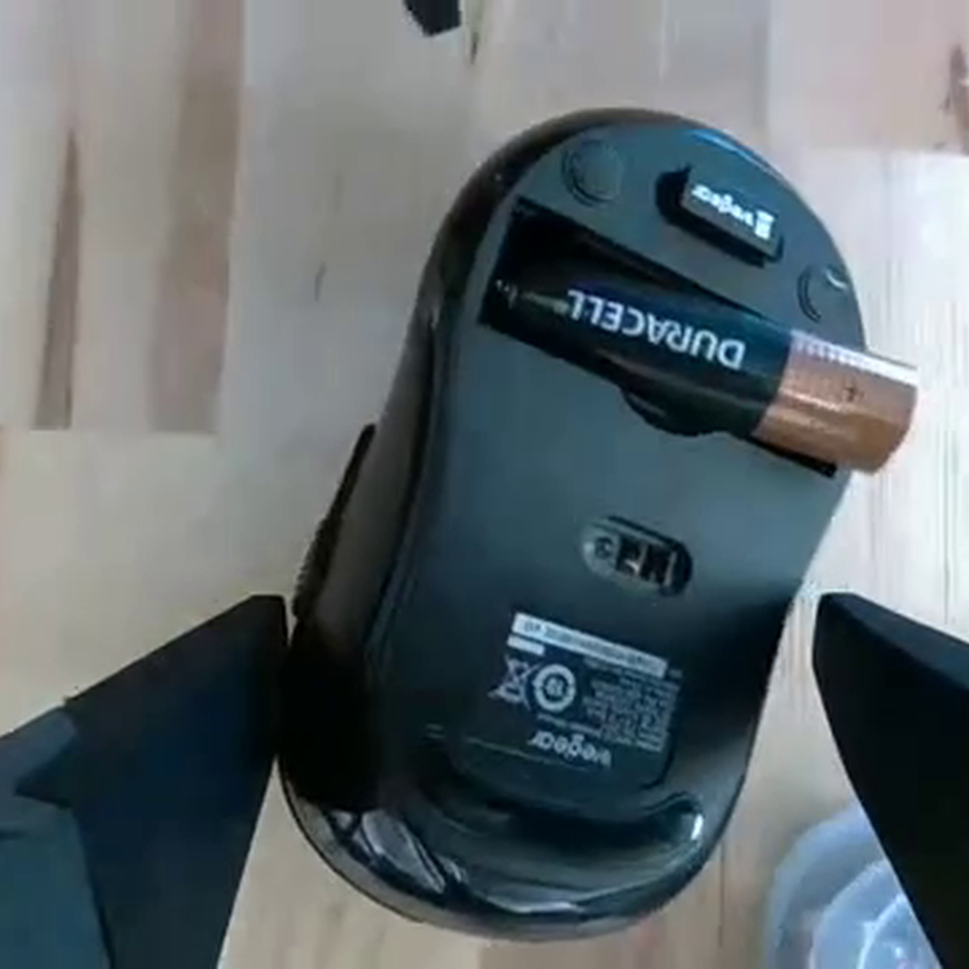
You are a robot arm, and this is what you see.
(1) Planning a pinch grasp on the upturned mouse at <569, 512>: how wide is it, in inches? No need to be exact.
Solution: 2 inches
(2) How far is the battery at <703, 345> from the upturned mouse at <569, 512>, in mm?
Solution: 24 millimeters
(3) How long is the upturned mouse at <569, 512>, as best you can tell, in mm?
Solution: 95 millimeters
